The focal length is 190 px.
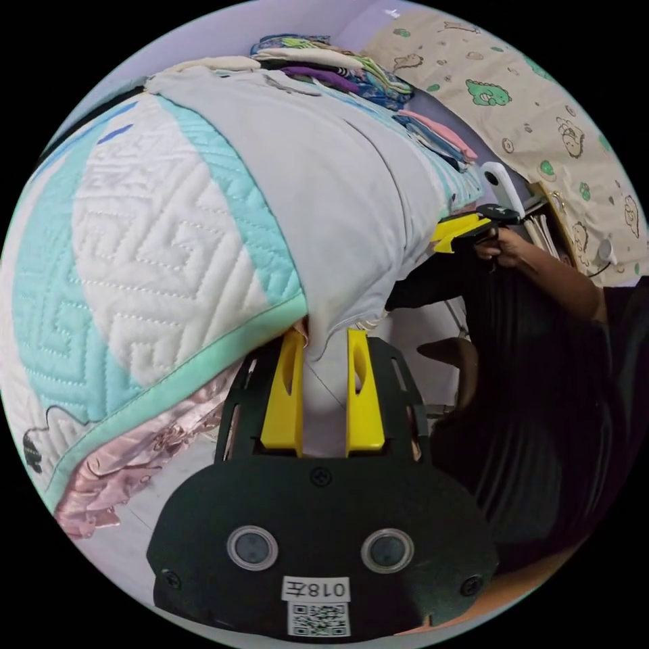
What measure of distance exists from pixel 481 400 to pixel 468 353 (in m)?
0.09

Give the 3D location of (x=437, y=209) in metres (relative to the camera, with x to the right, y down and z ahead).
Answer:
(0.186, -0.205, 0.252)

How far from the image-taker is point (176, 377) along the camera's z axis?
0.07 metres

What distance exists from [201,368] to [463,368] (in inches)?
13.35

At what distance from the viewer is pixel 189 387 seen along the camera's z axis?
0.08 metres

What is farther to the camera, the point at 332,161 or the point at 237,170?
the point at 332,161

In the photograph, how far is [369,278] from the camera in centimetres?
16.9

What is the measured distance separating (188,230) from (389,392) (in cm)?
11.8

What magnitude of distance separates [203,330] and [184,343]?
12mm

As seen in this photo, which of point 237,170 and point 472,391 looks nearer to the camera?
point 237,170

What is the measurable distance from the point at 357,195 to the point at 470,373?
28.8 cm

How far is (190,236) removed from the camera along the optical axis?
0.221 ft

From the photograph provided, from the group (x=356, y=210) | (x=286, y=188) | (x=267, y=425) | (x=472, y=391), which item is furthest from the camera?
(x=472, y=391)

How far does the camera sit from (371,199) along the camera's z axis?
0.14 metres

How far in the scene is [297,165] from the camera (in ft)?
0.32

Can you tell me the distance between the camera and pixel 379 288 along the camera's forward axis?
20.0 cm

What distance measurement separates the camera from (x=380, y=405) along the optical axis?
7.5 cm

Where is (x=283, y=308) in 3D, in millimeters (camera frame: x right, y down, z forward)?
(-26, -13, 112)

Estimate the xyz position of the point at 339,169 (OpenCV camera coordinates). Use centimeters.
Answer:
(1.0, -12.6, 11.7)

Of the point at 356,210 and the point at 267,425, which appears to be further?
the point at 356,210

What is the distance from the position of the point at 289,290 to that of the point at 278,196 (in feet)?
0.19

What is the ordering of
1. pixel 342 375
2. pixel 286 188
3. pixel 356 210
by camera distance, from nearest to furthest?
pixel 286 188
pixel 356 210
pixel 342 375

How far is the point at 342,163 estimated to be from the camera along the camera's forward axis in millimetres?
118
